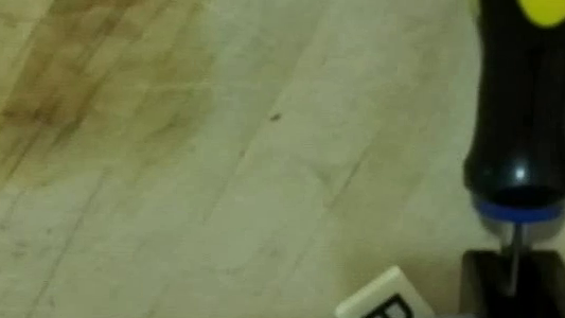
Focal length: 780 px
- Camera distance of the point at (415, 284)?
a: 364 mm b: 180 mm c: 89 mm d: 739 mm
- b: 180 mm
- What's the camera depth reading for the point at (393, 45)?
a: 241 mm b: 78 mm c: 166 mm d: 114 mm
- c: 166 mm
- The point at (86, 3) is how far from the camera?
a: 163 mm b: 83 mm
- a: 163 mm
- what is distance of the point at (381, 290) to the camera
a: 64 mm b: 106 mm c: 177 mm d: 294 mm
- c: 177 mm
